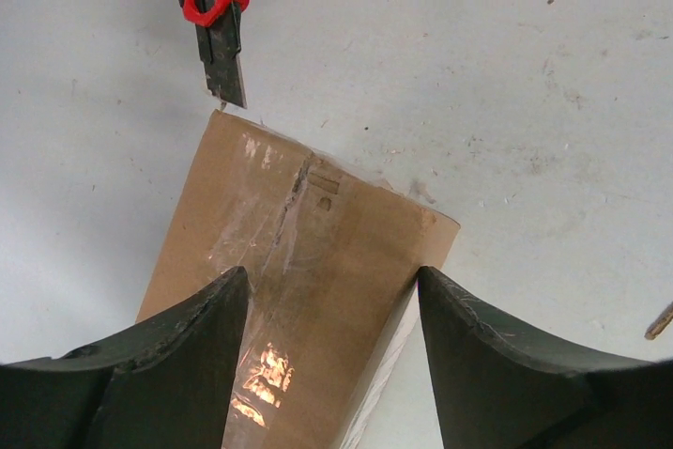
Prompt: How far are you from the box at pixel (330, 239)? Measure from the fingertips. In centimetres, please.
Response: 1.3

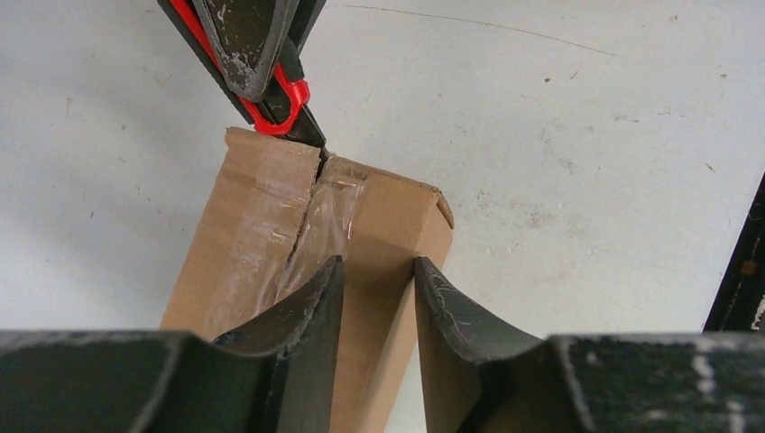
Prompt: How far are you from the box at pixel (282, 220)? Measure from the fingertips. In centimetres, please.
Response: 4.6

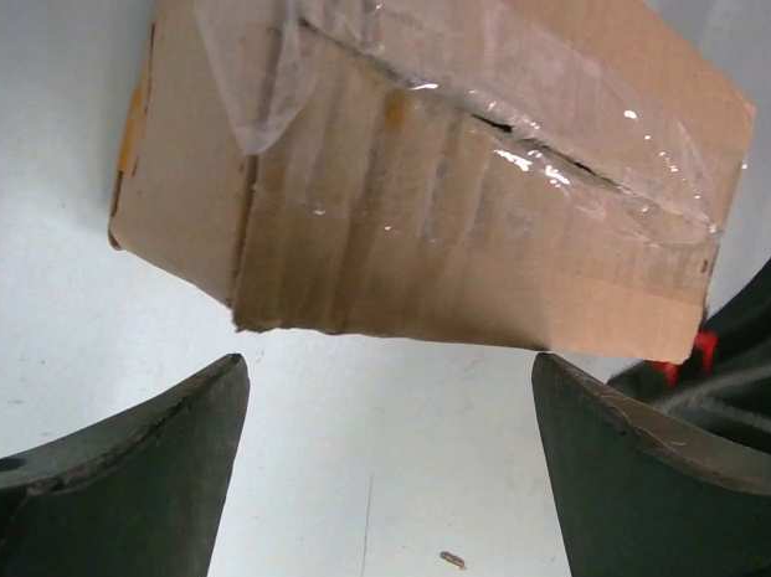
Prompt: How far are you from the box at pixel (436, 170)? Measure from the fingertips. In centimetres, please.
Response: 5.9

